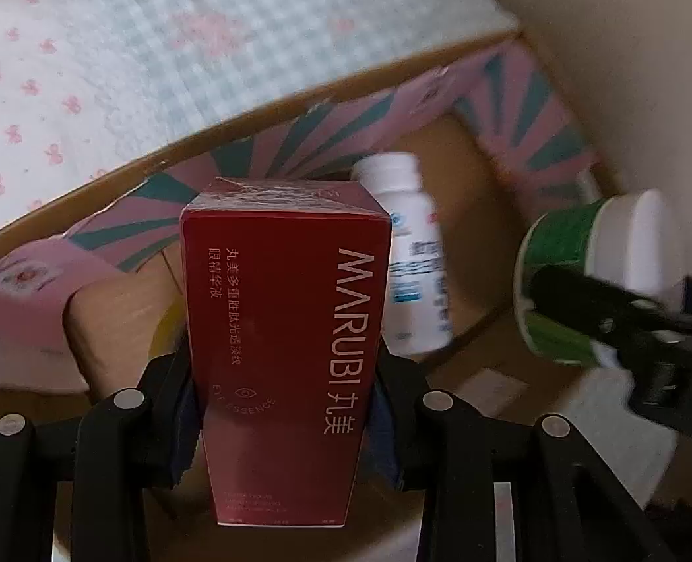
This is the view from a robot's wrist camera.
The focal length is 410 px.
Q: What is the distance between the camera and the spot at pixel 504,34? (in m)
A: 0.167
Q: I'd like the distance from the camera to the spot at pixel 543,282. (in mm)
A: 125
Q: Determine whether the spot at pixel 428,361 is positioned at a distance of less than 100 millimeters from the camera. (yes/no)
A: No
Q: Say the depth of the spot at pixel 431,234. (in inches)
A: 8.1
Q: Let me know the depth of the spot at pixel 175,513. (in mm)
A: 192
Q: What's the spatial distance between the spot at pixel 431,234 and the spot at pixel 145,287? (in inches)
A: 6.1
